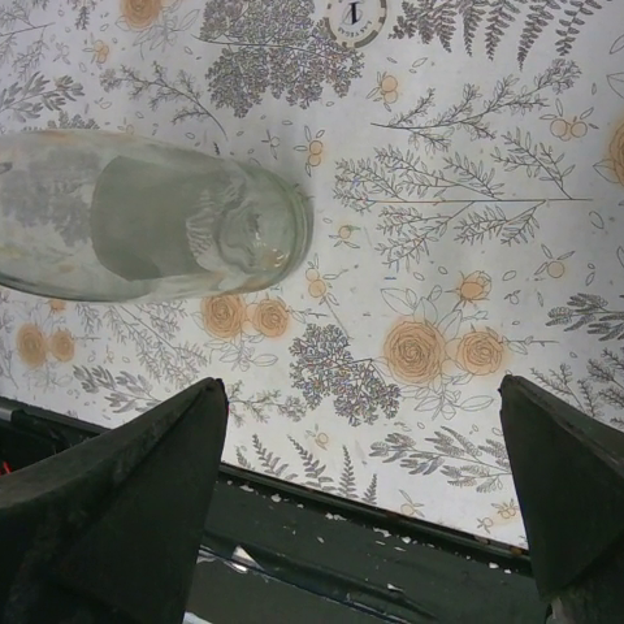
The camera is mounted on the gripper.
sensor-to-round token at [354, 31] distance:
34.6 cm
